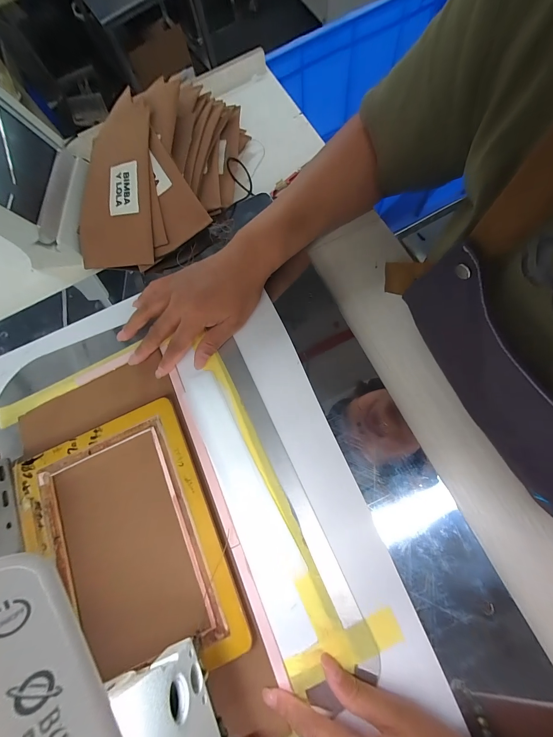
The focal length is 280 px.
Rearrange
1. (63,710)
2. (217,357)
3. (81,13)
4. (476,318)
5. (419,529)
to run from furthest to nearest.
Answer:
(81,13), (217,357), (419,529), (476,318), (63,710)

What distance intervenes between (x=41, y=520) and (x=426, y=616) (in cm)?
35.8

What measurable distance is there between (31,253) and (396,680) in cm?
60.6

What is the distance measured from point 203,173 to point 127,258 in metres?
0.154

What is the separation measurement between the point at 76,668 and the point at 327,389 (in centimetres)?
56.4

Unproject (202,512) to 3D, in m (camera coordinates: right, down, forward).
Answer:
(-0.068, 0.134, 0.261)

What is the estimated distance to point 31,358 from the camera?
346 millimetres

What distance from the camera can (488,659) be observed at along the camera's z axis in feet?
0.737

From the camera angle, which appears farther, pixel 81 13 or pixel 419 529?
pixel 81 13

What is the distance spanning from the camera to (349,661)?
0.763 feet

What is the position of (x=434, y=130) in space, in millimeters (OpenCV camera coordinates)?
(123, -186, 220)

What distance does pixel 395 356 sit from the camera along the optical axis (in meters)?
0.296

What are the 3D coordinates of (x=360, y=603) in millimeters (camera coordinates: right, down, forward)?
(72, 201, 242)

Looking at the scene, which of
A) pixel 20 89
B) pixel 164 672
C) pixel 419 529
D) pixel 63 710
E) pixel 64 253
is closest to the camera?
pixel 63 710

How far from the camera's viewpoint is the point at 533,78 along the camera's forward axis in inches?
6.20

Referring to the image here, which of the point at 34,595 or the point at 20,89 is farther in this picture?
the point at 20,89

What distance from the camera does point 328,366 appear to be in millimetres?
625

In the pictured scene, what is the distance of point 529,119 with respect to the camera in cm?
16.4

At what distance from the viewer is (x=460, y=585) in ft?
0.779

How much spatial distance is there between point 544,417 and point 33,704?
25.5 cm

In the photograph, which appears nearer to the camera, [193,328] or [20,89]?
[193,328]

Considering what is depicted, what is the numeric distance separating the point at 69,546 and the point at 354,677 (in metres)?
0.275

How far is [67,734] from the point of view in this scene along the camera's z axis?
0.078 m
